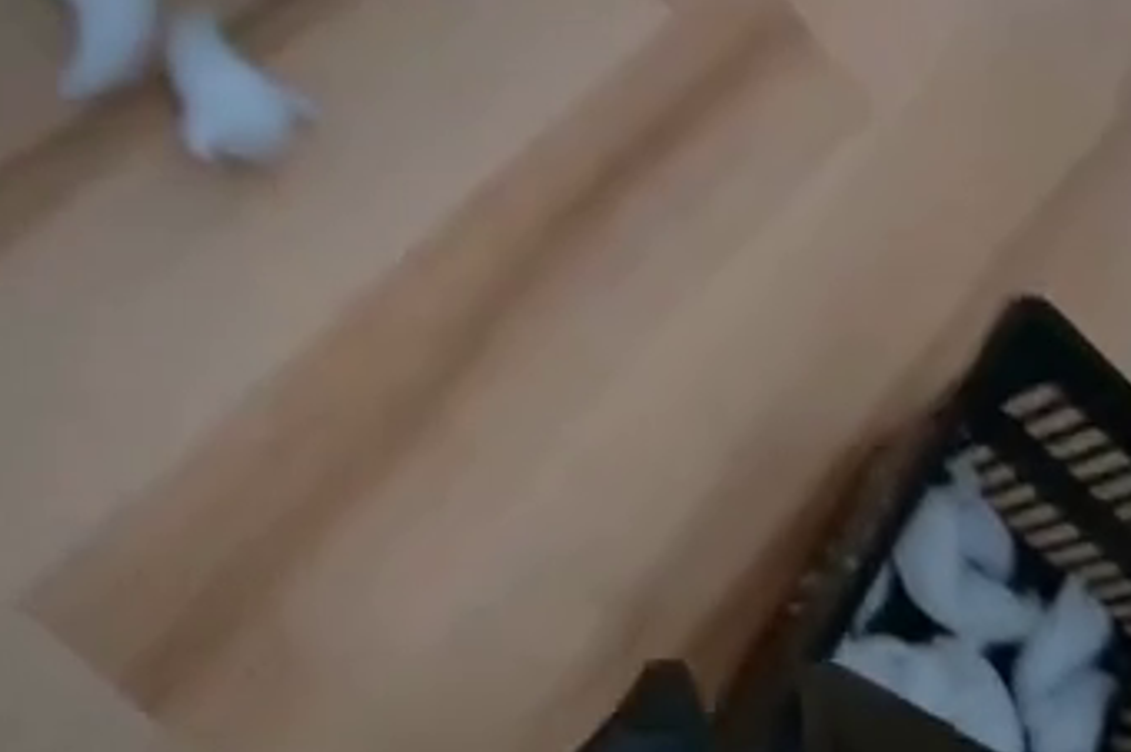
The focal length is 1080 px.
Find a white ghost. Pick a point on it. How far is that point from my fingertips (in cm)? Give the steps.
Where the fingertips would meet: at (769, 710), depth ≈ 11.0 cm
White ghost: at (244, 111), depth ≈ 18.8 cm
Ahead = object depth − fingertip depth = 18.8 − 11.0 = 7.8 cm
Right of the fingertips ≈ -8.5 cm
Down from the fingertips ≈ -9.1 cm
Distance = √(ahead² + right² + down²) = √(7.8² + (-8.5)² + (-9.1)²) = 14.7 cm
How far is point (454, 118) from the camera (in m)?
0.213
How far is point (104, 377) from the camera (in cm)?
18.3
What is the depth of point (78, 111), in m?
0.186
